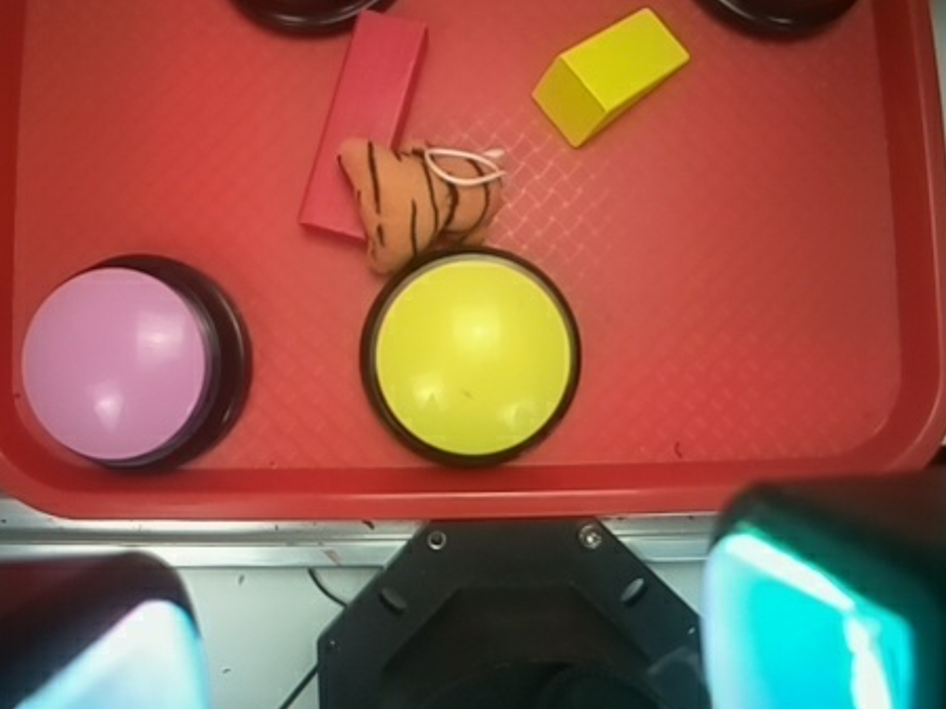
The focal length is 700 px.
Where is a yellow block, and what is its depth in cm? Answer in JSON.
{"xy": [610, 74], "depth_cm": 27.1}
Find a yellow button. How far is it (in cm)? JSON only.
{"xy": [469, 354], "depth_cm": 25.1}
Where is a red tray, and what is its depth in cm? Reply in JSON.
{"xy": [13, 144], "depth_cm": 28.7}
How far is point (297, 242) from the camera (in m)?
0.289
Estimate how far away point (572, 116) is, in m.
0.280
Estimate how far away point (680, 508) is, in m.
0.276
